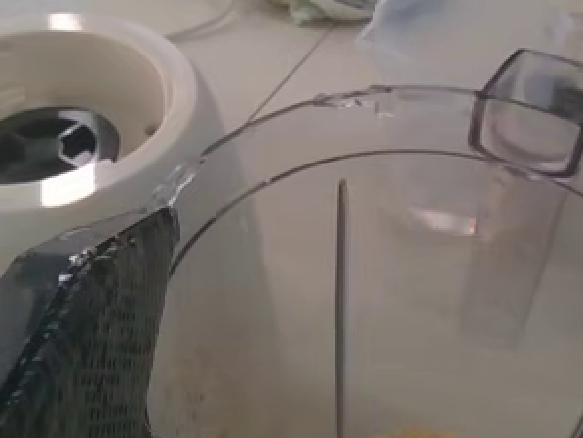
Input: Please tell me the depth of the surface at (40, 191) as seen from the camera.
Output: approximately 220 millimeters
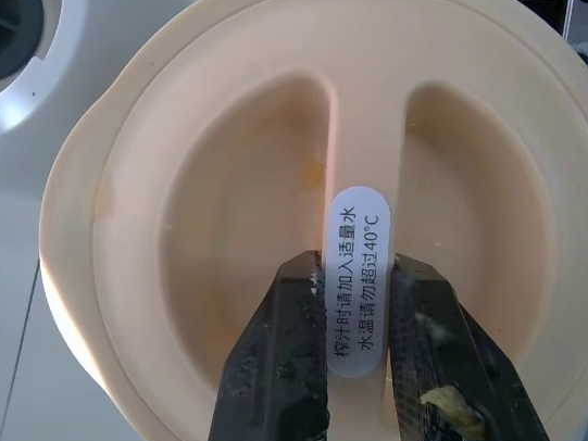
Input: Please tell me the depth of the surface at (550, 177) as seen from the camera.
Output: approximately 98 millimeters
